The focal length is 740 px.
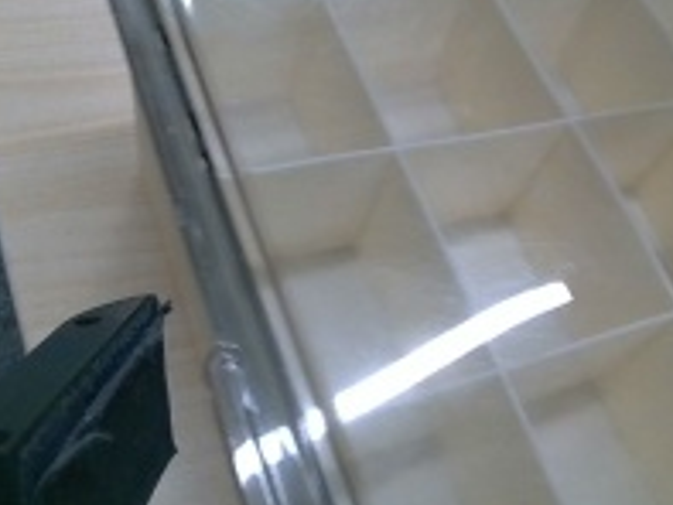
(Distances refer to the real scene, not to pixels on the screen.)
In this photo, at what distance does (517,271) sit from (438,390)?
0.273ft

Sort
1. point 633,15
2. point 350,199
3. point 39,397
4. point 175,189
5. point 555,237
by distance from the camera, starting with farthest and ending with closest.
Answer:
point 633,15
point 555,237
point 350,199
point 175,189
point 39,397

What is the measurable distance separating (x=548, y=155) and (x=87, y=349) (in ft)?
0.565

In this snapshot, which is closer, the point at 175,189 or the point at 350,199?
the point at 175,189

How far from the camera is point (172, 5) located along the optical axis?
0.163 metres

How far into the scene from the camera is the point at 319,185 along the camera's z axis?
192 mm

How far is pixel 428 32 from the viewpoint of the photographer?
0.247 m

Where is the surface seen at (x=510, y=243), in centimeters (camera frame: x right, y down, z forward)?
(5.7, -0.3, 24.0)

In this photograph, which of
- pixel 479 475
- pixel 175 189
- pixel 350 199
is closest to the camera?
pixel 175 189

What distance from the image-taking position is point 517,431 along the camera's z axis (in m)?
0.161

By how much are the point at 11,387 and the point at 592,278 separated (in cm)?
17.8

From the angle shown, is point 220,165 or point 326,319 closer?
point 220,165

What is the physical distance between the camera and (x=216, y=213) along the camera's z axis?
133 mm

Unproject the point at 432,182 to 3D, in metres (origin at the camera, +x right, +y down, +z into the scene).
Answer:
(0.027, -0.020, 0.210)

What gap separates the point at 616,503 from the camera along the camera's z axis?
20.2 centimetres

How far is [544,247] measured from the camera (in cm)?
23.4

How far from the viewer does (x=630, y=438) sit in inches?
8.30

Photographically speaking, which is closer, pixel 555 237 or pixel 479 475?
pixel 479 475

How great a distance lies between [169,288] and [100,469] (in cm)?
14.0

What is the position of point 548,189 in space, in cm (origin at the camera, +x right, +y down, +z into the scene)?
(6.5, -1.9, 22.7)

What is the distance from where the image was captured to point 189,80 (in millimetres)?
148

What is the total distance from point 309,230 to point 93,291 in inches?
2.44

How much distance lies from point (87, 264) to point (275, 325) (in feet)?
0.344
